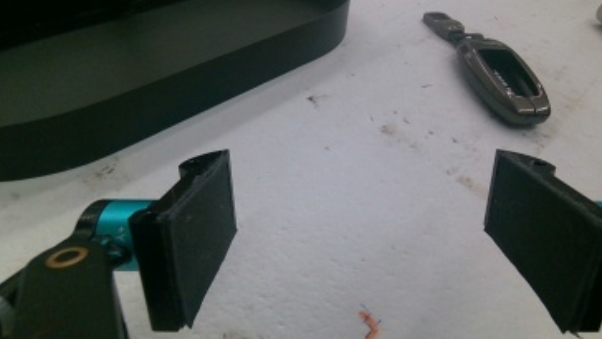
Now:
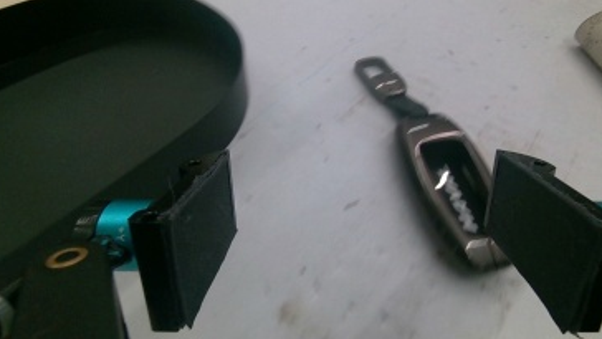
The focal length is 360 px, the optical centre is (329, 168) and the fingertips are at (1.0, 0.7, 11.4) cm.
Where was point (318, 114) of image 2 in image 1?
[398, 40]
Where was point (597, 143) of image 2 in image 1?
out of view
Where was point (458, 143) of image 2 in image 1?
[508, 52]
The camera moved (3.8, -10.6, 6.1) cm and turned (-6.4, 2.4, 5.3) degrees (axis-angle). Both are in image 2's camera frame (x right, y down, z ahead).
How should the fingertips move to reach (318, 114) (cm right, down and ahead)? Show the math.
Same point in image 1: (398, 40)
Lens distortion: small
Corrected for the turn = (398, 40) rotated by (6.4, -2.4, -5.3) degrees = (371, -12)
Shift in y = -12 - 114 = -126 px
Pixels from centre = -12 - 168 = -180 px
Depth = (focal length * move down - pixels from centre * move ahead) / shift = (360 * (-10.6) - (-180) * 6.1) / (-126) = (-3816 - (-1098)) / (-126) = -2718 / (-126) = 21.6 cm
Right of the camera = (x - centre x) * depth / focal length = (318 - 329) * 21.6 / 360 = -0.7 cm
Down from the camera = (y - centre y) * depth / focal length = (114 - 168) * 21.6 / 360 = -3.2 cm
Offset = (right, down, depth) - fingertips = (-0.7, -3.2, 21.6) - (1.0, 0.7, 11.4) = (-1.7, -3.9, 10.2) cm
Would the fingertips close on that exact spot? no
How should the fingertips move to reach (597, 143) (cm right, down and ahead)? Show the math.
Same point in image 1: out of view, so can't triangulate
Depth ~ 21.3 cm
Right of the camera ~ 16.1 cm
Down from the camera ~ -1.5 cm
Offset = (right, down, depth) - fingertips = (16.1, -1.5, 21.3) - (1.0, 0.7, 11.4) = (15.1, -2.2, 9.9) cm
Would the fingertips close on that exact spot? no
